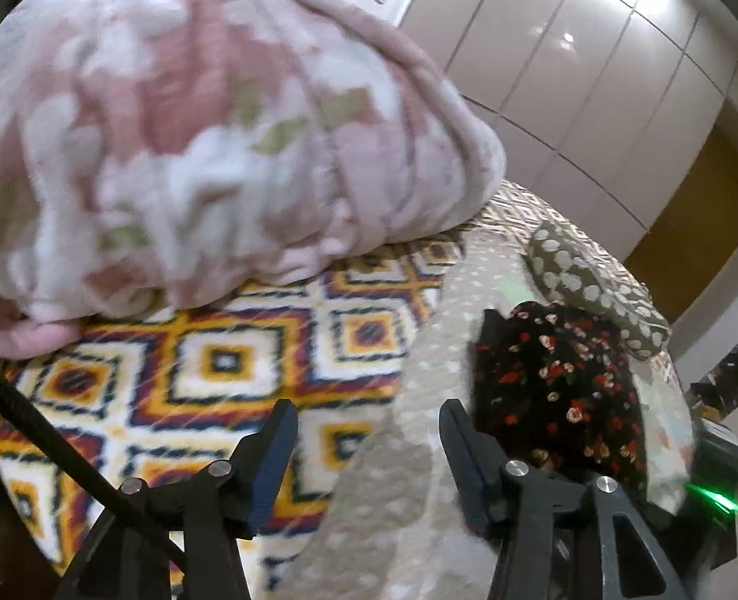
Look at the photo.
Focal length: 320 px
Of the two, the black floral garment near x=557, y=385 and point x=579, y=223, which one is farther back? point x=579, y=223
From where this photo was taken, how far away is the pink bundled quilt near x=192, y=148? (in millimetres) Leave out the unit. 171
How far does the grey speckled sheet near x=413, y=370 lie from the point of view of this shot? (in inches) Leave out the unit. 12.0
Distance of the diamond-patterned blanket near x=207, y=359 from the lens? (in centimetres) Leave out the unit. 24.4
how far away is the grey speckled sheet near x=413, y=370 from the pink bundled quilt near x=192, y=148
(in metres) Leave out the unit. 0.270
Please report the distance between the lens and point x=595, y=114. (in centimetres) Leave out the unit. 133.4
